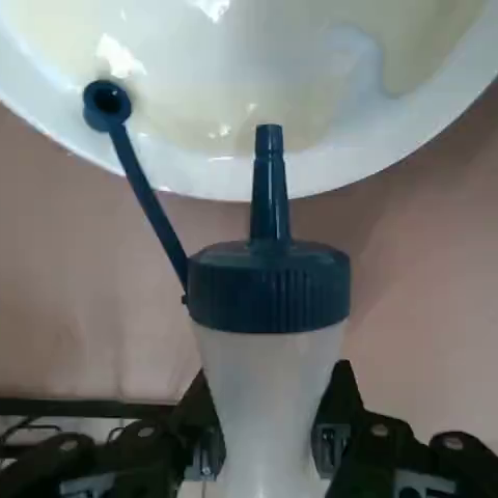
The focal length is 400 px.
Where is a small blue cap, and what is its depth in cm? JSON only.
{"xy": [271, 282], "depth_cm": 9.1}
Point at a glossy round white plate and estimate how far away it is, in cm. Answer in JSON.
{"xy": [358, 92], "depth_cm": 15.1}
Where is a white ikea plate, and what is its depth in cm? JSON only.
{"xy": [367, 137], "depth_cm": 15.6}
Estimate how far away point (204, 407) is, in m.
0.112
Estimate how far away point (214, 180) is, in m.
0.162
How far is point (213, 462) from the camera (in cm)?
10.8
